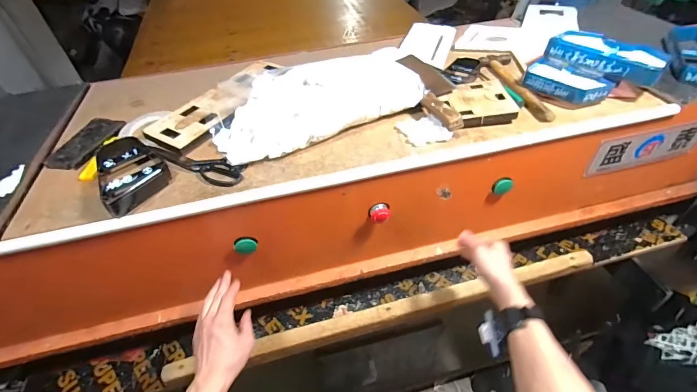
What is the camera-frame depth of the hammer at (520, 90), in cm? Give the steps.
Edges: (486, 56), (552, 121)
Physical size across the view ~ 20.1 cm
Size in the image = sqrt((552 - 486)**2 + (121 - 56)**2) = 93 px
Focal length ~ 360 px
Depth = focal length * physical size / size in the image = 360 * 20.1 / 93 = 77.8 cm
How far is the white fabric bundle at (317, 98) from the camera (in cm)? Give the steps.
Edges: (212, 142), (408, 68)
Physical size across the view ~ 39.7 cm
Size in the image = sqrt((408 - 212)**2 + (142 - 68)**2) = 210 px
Depth = focal length * physical size / size in the image = 360 * 39.7 / 210 = 68.1 cm
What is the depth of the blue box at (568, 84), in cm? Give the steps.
Edges: (525, 72), (608, 95)
Physical size across the view ~ 17.7 cm
Size in the image = sqrt((608 - 525)**2 + (95 - 72)**2) = 86 px
Depth = focal length * physical size / size in the image = 360 * 17.7 / 86 = 74.1 cm
